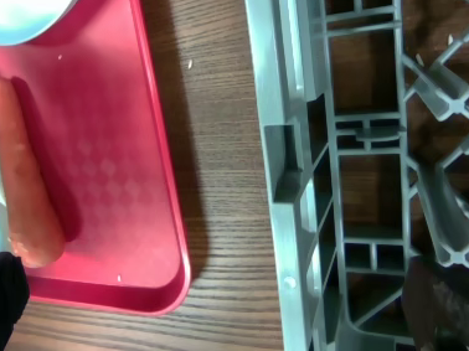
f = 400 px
Before approaching the grey plastic dishwasher rack located at (x=289, y=91), the arm must first move 2.8 cm right and 2.3 cm up.
The grey plastic dishwasher rack located at (x=289, y=91) is at a depth of 14.3 cm.
